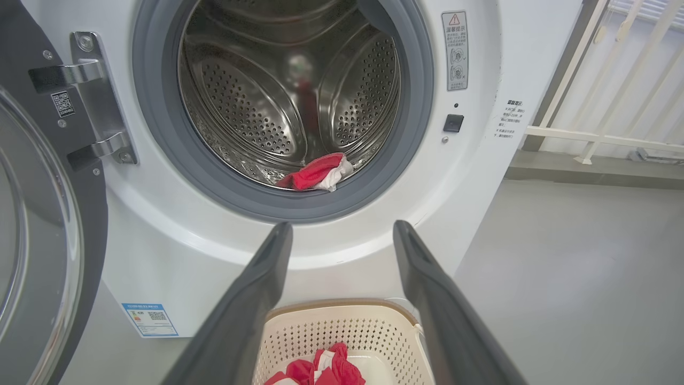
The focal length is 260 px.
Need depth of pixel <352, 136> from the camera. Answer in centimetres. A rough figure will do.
71 centimetres.
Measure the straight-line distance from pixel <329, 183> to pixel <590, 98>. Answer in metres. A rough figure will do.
1.70 metres.
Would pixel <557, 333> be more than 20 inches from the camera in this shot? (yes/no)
Yes.
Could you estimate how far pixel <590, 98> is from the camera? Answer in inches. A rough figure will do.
52 inches.
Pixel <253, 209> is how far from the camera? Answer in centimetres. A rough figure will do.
38 centimetres.
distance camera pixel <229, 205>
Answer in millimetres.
373 millimetres.
